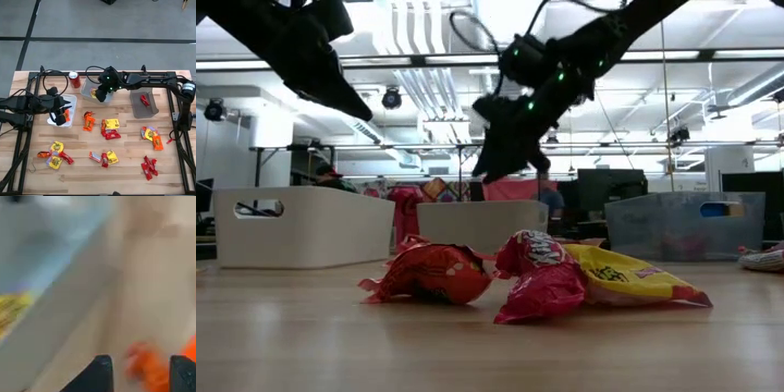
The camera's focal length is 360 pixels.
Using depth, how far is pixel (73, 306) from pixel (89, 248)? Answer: Approximately 2.1 in
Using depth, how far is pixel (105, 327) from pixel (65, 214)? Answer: Approximately 5.0 in
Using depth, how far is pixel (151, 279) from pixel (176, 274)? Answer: Approximately 1.0 in
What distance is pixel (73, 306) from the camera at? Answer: Approximately 12.7 in
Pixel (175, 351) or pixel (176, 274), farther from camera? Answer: Pixel (176, 274)
